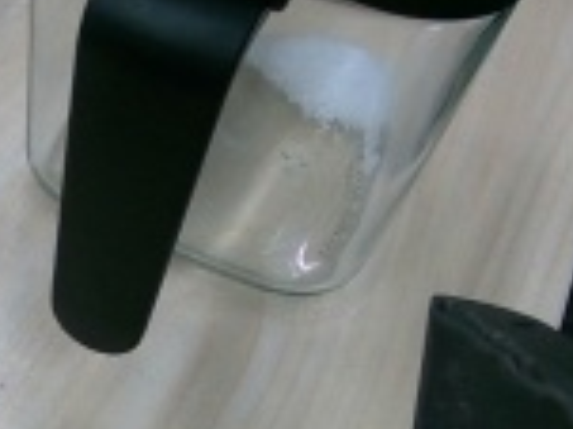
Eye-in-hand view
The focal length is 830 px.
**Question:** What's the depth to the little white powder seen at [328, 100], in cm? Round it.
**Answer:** 13 cm

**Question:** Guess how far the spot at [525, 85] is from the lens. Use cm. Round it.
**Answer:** 23 cm

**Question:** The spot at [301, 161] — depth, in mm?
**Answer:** 140 mm

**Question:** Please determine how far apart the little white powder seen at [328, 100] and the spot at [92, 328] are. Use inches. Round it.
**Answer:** 2 in

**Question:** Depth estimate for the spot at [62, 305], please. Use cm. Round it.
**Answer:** 13 cm

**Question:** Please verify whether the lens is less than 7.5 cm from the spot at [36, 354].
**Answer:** no

